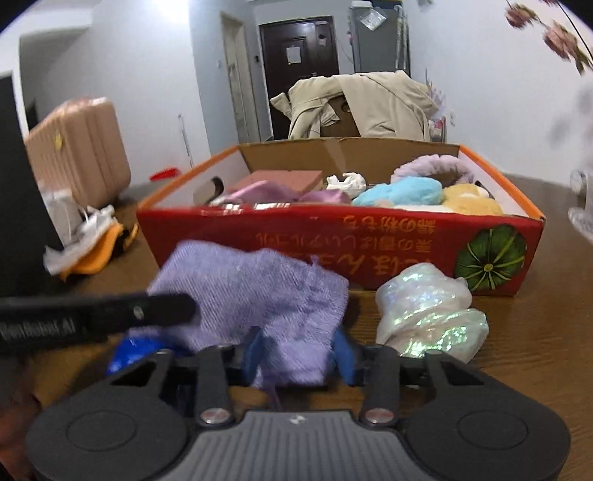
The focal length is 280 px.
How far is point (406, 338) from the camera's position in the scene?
12.1 centimetres

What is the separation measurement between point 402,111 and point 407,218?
0.856 m

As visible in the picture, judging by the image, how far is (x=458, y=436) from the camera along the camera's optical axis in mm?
39

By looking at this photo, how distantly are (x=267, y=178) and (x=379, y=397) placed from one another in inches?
12.42

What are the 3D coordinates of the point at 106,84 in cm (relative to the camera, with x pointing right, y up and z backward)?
(-210.6, 182.1, -221.8)

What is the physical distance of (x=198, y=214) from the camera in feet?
0.652

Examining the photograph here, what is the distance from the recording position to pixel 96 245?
0.301m

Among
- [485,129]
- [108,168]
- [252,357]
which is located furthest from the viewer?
[485,129]

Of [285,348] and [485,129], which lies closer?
[285,348]

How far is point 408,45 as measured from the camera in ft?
6.846

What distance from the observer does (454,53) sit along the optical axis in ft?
3.764

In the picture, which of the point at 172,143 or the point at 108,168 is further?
the point at 172,143

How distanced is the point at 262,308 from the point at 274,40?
4.828 meters

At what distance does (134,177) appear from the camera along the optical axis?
9.291 ft

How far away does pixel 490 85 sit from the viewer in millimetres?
871

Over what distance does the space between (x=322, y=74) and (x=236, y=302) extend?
182.21 inches

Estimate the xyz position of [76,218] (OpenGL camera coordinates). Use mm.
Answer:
(-414, 53, -405)

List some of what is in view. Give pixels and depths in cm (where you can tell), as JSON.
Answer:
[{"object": "box", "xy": [335, 238], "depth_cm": 18.2}, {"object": "black bag", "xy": [17, 193]}]
